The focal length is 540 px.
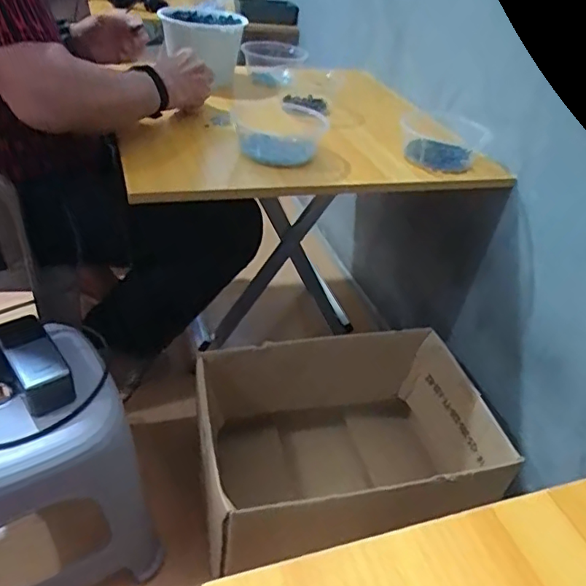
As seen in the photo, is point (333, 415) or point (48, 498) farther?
point (333, 415)

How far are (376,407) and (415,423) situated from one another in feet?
0.299

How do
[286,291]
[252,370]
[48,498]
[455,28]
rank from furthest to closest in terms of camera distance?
[286,291] → [455,28] → [252,370] → [48,498]

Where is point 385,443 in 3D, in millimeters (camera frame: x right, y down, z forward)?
(176, 284, 1027)

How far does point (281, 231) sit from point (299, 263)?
3.90 inches

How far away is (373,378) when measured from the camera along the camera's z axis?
3.129 feet

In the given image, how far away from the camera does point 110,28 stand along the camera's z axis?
40.08 inches

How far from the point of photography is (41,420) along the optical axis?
1.991 feet

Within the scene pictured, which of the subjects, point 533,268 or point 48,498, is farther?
point 533,268

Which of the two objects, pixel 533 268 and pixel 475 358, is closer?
pixel 533 268

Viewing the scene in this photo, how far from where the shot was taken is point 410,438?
3.413 ft

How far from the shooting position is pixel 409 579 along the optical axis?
1.040ft

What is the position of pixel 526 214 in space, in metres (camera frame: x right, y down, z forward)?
(0.346, -0.116, 0.805)

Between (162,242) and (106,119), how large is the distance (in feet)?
0.592

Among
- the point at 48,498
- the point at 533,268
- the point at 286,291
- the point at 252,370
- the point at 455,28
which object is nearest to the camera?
the point at 48,498

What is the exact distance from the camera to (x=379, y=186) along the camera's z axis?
2.506 ft

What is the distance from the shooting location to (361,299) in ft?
4.411

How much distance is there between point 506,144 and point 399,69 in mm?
351

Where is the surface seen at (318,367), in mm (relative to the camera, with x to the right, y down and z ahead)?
(43, 127, 925)

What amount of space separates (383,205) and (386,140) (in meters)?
0.245

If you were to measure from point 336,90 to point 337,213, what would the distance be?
33.3 cm

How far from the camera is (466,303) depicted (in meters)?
0.973

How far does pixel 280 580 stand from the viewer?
0.306m
